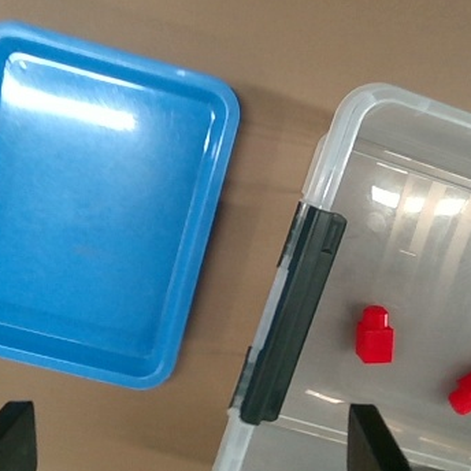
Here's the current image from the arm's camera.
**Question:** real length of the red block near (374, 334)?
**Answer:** ~60 mm

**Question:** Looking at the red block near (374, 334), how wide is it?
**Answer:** ~41 mm

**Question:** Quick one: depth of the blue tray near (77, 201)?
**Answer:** ~556 mm

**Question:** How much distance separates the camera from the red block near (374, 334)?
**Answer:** ~554 mm

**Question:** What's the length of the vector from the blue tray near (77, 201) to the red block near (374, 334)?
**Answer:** ~341 mm

